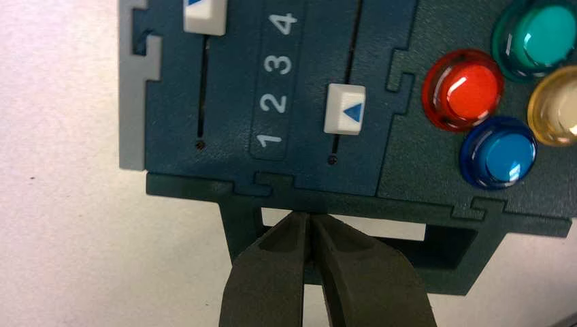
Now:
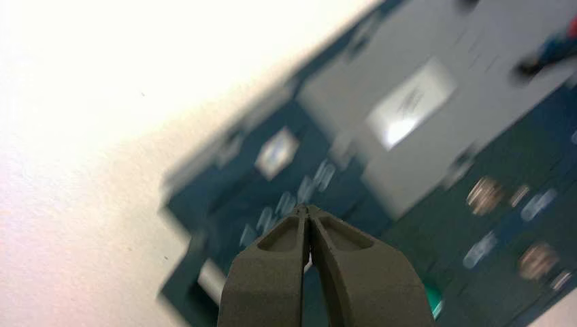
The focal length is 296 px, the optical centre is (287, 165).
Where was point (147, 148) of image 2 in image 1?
out of view
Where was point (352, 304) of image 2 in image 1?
on the gripper
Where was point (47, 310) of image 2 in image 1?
out of view
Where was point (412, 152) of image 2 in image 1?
out of view
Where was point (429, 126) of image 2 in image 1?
out of view
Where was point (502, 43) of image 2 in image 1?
out of view
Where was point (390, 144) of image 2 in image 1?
out of view
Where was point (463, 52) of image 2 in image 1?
out of view
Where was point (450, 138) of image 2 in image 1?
out of view
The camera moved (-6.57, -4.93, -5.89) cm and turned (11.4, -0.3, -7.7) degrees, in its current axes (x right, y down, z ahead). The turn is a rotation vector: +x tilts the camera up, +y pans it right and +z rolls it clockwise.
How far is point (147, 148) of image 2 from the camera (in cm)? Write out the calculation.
Same point in image 1: out of view, so can't triangulate
Estimated depth ≈ 25.5 cm
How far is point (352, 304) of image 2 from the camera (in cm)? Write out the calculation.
Same point in image 1: it moves with the camera, so can't triangulate
Estimated depth ≈ 7.0 cm
